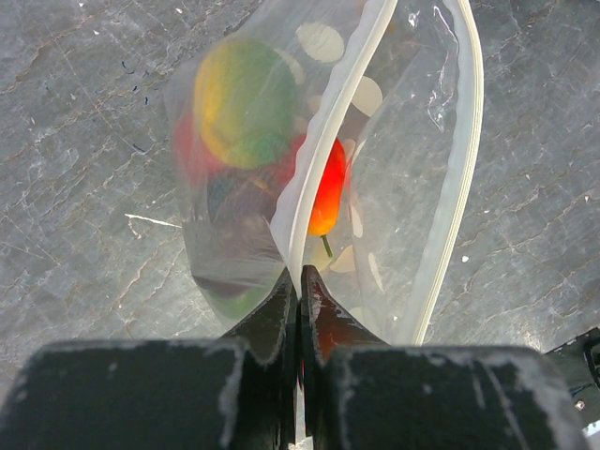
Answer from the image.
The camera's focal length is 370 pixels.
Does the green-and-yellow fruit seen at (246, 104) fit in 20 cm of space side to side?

yep

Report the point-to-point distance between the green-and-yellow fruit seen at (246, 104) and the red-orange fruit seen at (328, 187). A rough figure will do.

12 cm

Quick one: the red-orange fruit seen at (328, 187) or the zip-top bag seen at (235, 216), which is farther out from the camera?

the zip-top bag

